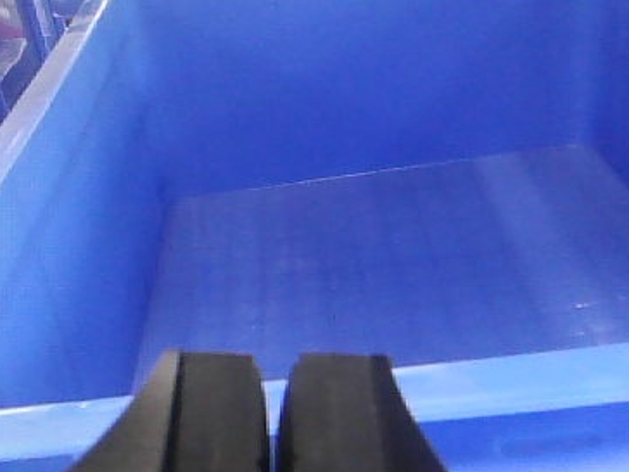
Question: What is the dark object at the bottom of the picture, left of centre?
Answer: A pair of gripper fingers

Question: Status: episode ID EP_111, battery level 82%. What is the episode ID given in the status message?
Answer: The episode ID is EP_111.

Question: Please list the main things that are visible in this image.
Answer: Blue plastic bin, two dark gripper fingers

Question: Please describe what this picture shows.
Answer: The picture shows the inside of an empty blue plastic bin, with two dark gripper fingers at the lower edge of the view.

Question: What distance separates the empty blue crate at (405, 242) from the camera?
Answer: 515 mm

